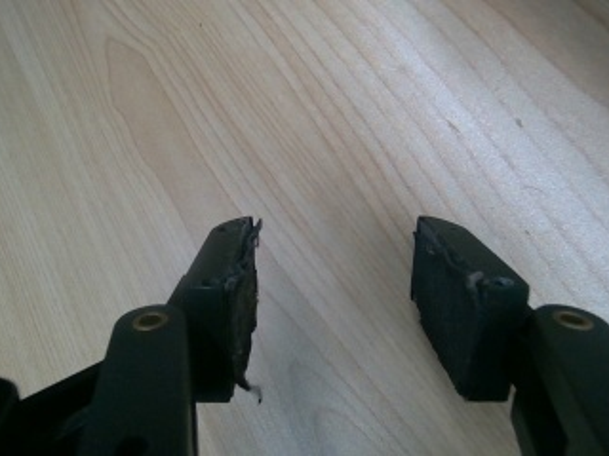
closest to cam between the surface at <265, 322> and the surface at <14, 61>?
the surface at <265, 322>
Is the surface at <391, 396> nearer to the camera than the surface at <137, 225>, or the other way round?
the surface at <391, 396>
Of the two, the surface at <223, 424> and the surface at <541, 263>, which one is farther back?
the surface at <223, 424>
From this vantage point, how far off is the surface at <115, 430>?
about 4.9 centimetres
Based on this photo, what's the distance between the surface at <137, 225> and the surface at <223, 424>?
about 7.9 centimetres
